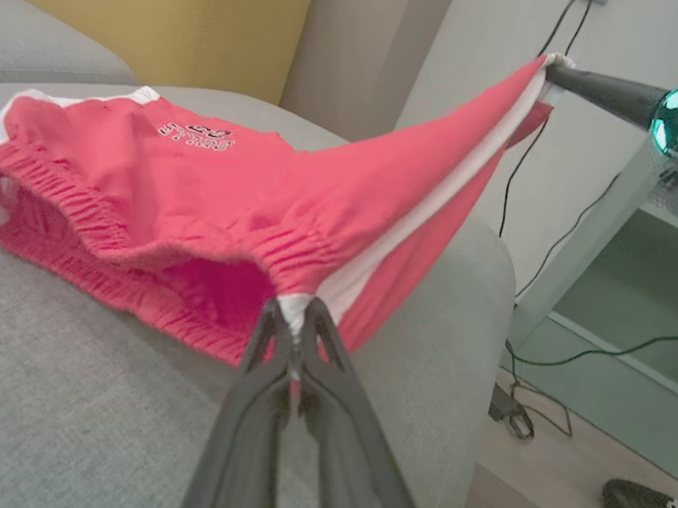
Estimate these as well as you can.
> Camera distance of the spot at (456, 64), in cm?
93.7 cm
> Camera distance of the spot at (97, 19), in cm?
72.2 cm
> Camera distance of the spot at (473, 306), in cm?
34.9 cm
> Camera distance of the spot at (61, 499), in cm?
11.4 cm
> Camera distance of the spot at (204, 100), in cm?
53.8 cm
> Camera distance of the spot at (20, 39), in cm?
53.3 cm
